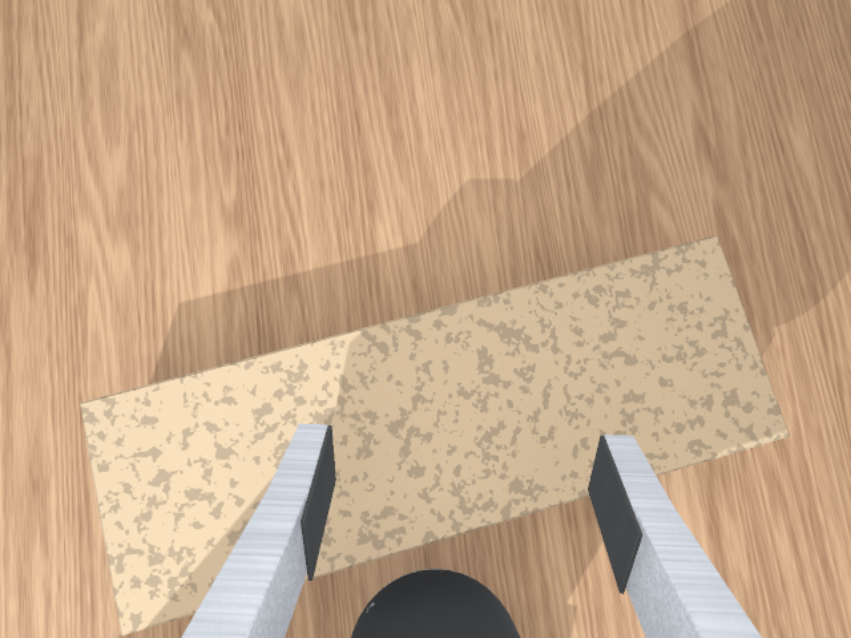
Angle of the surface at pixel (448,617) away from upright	0°
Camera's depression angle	81°
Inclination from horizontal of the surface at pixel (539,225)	0°
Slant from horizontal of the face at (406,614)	90°
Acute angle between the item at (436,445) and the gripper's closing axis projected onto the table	17°
